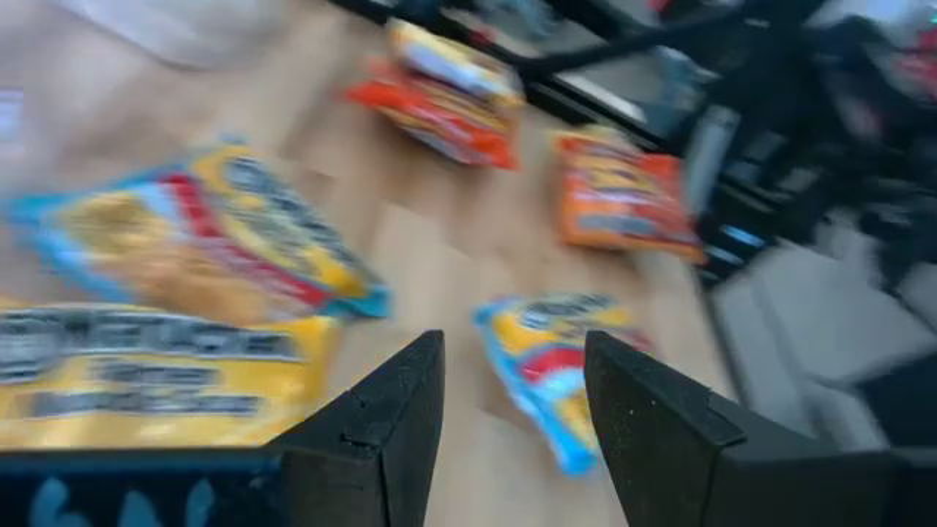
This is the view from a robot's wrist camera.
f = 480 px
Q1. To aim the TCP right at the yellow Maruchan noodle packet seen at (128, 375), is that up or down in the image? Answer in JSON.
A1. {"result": "down"}

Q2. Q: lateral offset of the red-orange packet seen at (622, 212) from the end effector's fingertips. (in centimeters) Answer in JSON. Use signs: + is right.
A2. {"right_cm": 12}

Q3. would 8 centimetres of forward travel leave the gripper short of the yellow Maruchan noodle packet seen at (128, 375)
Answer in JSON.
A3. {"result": false}

